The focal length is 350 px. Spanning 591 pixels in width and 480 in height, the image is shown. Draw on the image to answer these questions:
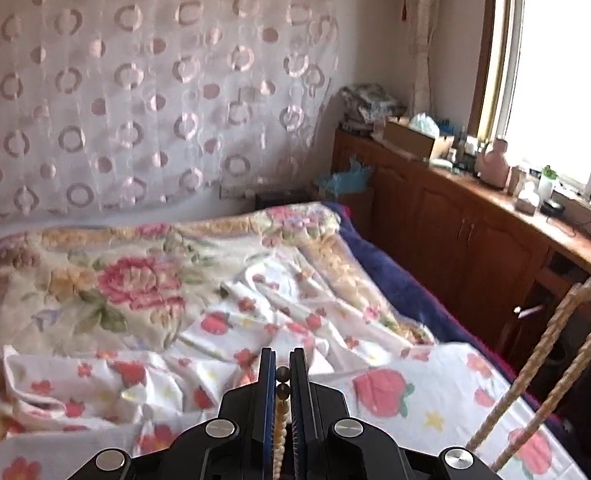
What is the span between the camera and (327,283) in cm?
107.0

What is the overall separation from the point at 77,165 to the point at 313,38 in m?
1.510

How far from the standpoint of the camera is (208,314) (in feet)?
2.905

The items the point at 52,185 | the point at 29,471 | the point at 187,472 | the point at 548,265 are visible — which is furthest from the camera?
the point at 52,185

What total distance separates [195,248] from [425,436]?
3.245 ft

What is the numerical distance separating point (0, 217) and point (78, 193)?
1.690ft

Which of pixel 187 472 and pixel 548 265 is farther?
pixel 548 265

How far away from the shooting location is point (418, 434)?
0.349 metres

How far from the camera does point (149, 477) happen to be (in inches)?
2.42

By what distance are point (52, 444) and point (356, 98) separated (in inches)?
87.37

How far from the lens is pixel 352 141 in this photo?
2.103 m

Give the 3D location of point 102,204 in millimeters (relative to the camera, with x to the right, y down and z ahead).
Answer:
(-1089, -218, 1787)

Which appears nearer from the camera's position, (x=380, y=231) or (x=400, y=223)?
(x=400, y=223)

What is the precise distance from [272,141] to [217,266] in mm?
1178

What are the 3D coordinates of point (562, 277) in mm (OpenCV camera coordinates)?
(1004, 114, 1045)

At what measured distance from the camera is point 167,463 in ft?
0.203

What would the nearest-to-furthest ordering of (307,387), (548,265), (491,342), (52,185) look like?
(307,387), (548,265), (491,342), (52,185)

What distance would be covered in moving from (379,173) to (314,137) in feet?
1.665

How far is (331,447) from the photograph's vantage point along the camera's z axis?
2.82 inches

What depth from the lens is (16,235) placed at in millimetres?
1007

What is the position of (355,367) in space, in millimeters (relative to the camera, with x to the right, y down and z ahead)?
(131, 272, 718)

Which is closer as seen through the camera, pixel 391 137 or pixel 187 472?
pixel 187 472

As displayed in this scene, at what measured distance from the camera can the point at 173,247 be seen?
1.172 m
